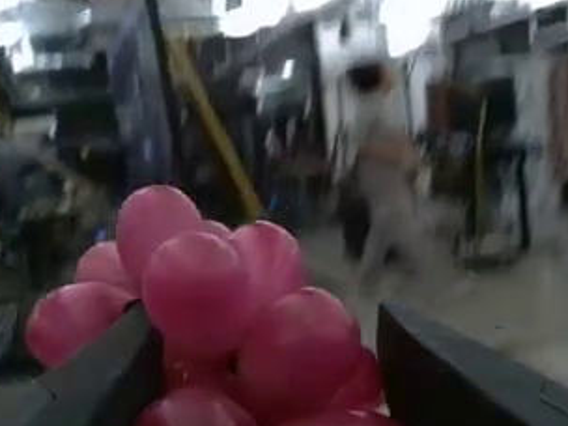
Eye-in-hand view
closer one? the surface at 286,103 / the surface at 62,383
Answer in a sentence.

Of the two, the surface at 286,103 and the surface at 62,383, the one nearest the camera is the surface at 62,383.

camera to the surface at 260,109 distance pls
Use meters. Answer in a sentence.

Relative to the camera, the surface at 260,109 sits at a depth of 5.32 metres.

distance from camera to the surface at 53,398? Use meters. Tell me briefly.

The surface at 53,398 sits 0.07 metres from the camera.

How much distance separates the camera from the surface at 434,406? Use meters. Answer in a sentence.

The range from the camera to the surface at 434,406 is 0.09 metres.

Distance from camera to the surface at 488,94: does it exceed 7.1 metres?

no

What is the depth value of the surface at 509,144? Use meters. Answer in a sentence.

In camera coordinates, the surface at 509,144 has a depth of 4.51 metres.

